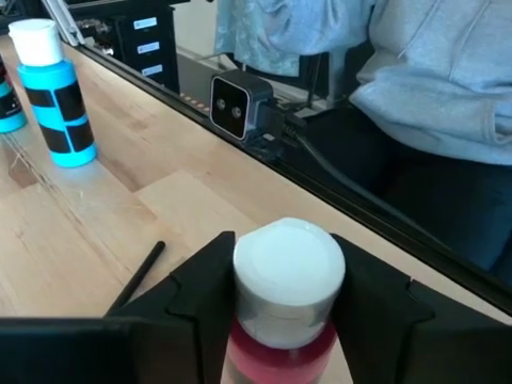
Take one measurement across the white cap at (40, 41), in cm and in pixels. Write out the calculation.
Real span ≈ 2.7 cm
Edge pixels: (15, 47), (58, 37)
Apparent span = √((58 - 15)² + (47 - 37)²) = 44 px
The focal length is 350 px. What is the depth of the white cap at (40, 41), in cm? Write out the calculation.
Distance = focal length · real span / apparent span = 350 · 2.7 / 44 = 21.5 cm
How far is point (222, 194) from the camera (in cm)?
24.9
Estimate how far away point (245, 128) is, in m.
0.272
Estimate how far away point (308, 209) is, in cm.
23.9
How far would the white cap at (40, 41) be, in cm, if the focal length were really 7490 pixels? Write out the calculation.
Distance = focal length · real span / apparent span = 7490 · 2.7 / 44 = 459.6 cm
